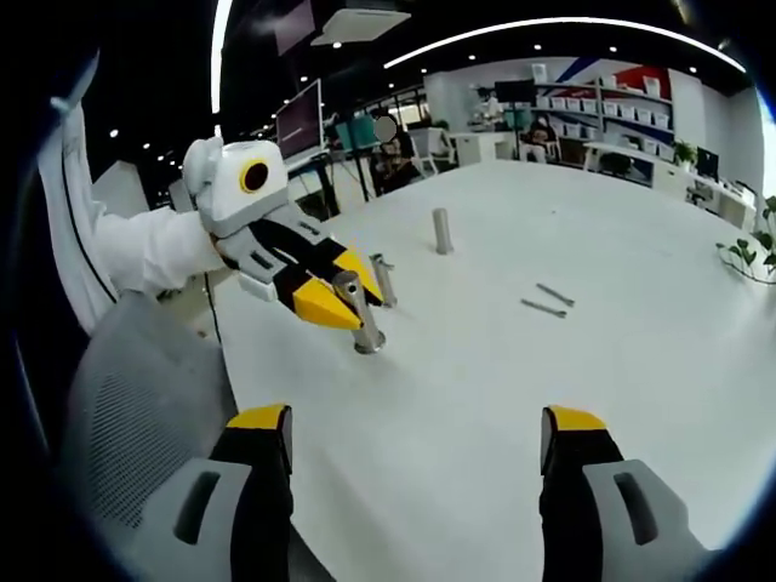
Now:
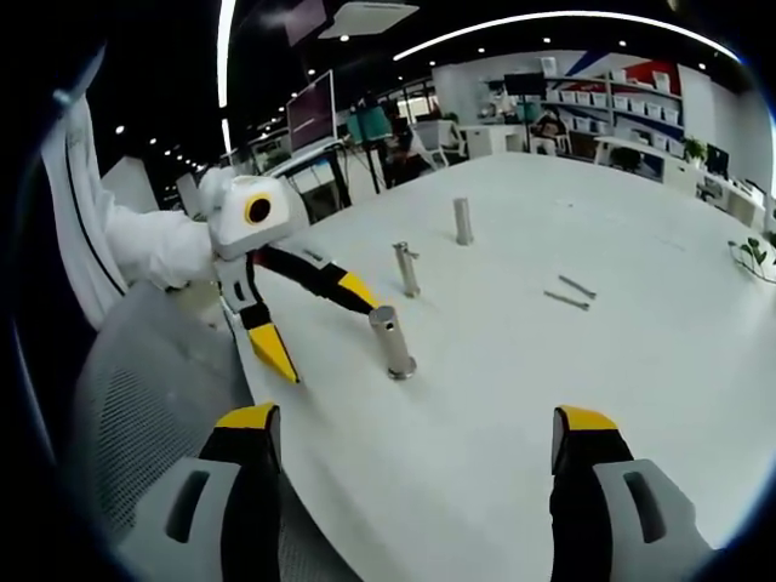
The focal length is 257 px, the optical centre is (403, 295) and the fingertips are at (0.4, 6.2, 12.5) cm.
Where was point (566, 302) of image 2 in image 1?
[543, 310]
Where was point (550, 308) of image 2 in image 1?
[529, 316]
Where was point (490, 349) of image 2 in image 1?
[467, 357]
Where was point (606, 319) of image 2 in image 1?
[587, 325]
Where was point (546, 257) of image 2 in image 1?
[527, 265]
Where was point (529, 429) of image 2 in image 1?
[511, 433]
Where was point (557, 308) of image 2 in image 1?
[535, 316]
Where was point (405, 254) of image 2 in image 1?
[381, 265]
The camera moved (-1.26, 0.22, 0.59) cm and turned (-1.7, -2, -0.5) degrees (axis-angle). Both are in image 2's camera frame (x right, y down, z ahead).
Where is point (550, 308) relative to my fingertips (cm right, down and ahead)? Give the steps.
Match in image 1: (529, 316)
Lens distortion: too large to triangulate
Depth ≈ 22.5 cm
Right of the camera ≈ 14.6 cm
Down from the camera ≈ 1.3 cm
Offset = (right, down, depth) - fingertips = (14.6, 1.3, 22.5) - (0.4, 6.2, 12.5) = (14.2, -4.9, 10.0) cm
Would the fingertips close on that exact spot? no
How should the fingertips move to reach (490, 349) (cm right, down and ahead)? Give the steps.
Match in image 1: (467, 357)
Lens distortion: too large to triangulate
Depth ≈ 20.7 cm
Right of the camera ≈ 7.4 cm
Down from the camera ≈ 4.6 cm
Offset = (right, down, depth) - fingertips = (7.4, 4.6, 20.7) - (0.4, 6.2, 12.5) = (7.0, -1.6, 8.2) cm
Would the fingertips close on that exact spot? no
